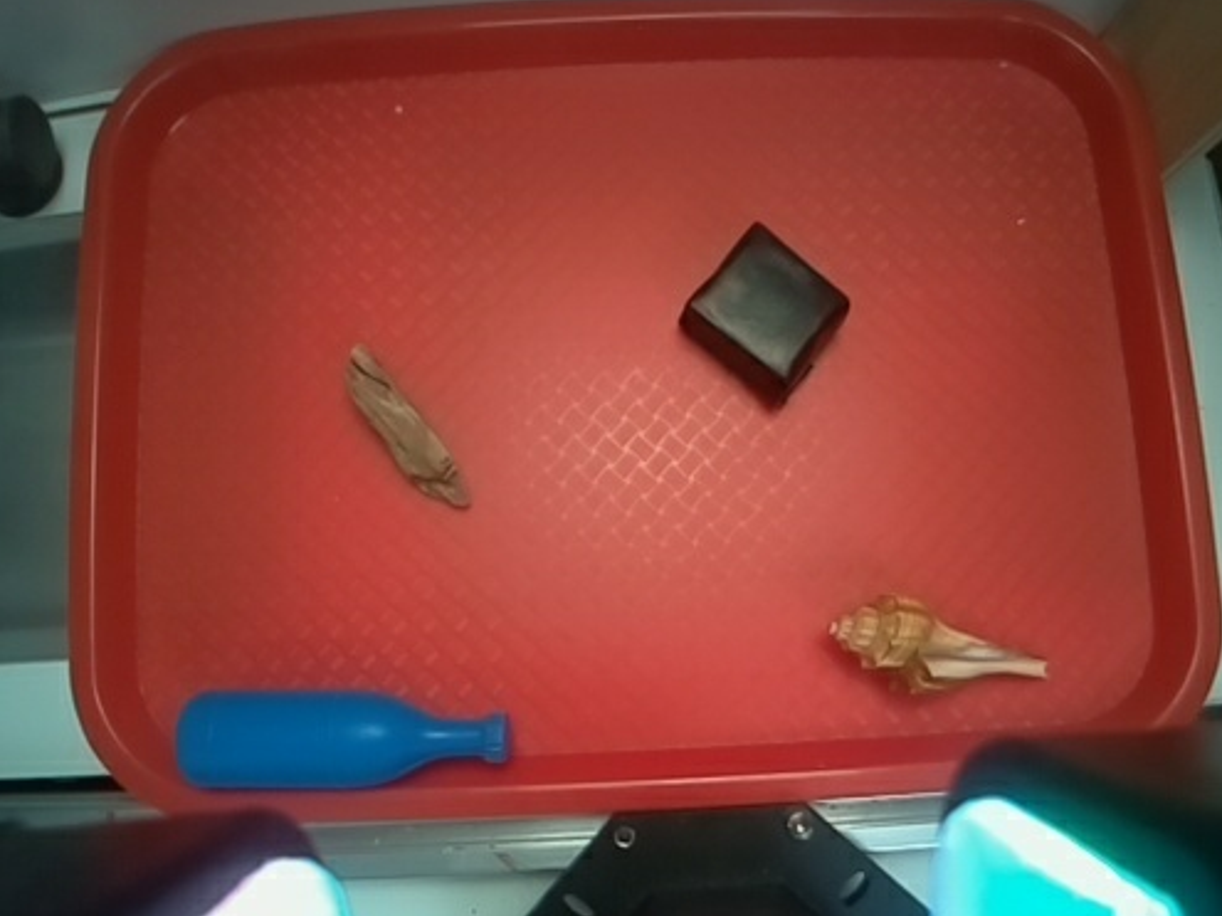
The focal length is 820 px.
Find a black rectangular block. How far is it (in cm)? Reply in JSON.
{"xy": [766, 307], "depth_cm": 29.8}
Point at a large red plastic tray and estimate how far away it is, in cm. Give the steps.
Pixel: (151, 465)
Endpoints: (74, 432), (1191, 376)
Span in the image = √((1191 − 74)² + (432 − 376)²) = 1118 px
Real span ≈ 42.2 cm
Depth = focal length × real span / span in the image = 820 × 42.2 / 1118 = 31.0 cm
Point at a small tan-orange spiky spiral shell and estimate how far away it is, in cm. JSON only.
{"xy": [926, 645], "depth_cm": 29.2}
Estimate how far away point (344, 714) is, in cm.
27.8
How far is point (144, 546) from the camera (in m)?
0.304
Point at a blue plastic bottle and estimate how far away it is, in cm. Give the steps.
Pixel: (334, 739)
Endpoints: (176, 740), (507, 740)
Span in the image = 507 − 176 = 331 px
Real span ≈ 11.7 cm
Depth = focal length × real span / span in the image = 820 × 11.7 / 331 = 29.0 cm
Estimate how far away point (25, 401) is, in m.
0.320
